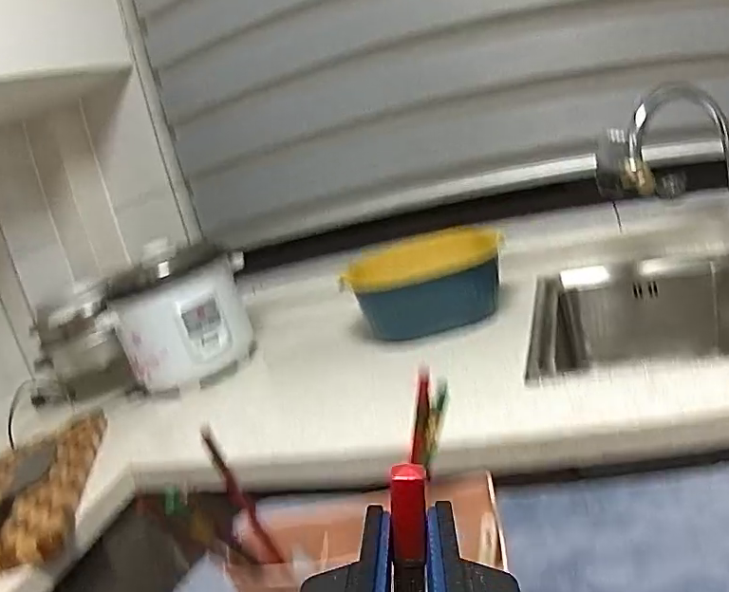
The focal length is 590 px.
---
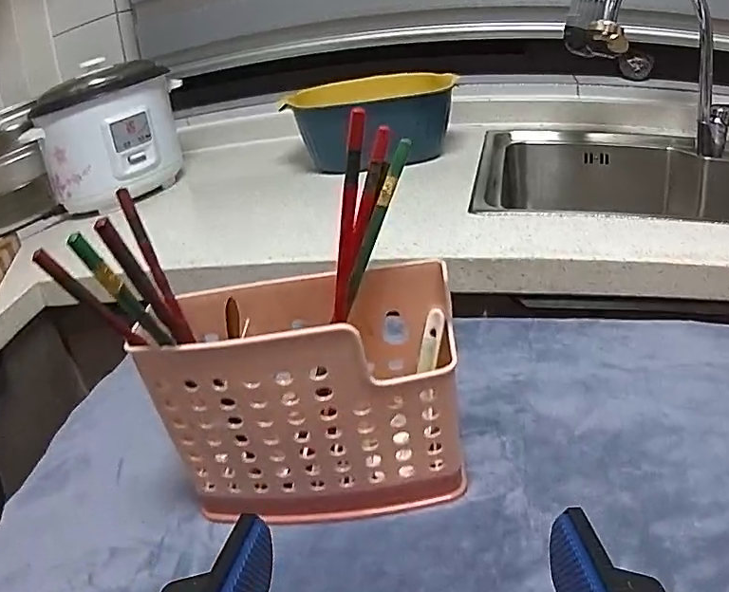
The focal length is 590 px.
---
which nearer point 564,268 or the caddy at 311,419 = The caddy at 311,419.
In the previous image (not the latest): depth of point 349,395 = 808 mm.
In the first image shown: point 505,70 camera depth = 1051 mm.
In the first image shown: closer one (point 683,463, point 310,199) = Point 683,463.
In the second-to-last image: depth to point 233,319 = 1042 mm.
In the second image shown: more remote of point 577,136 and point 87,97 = Point 577,136.
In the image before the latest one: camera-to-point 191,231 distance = 1349 mm.
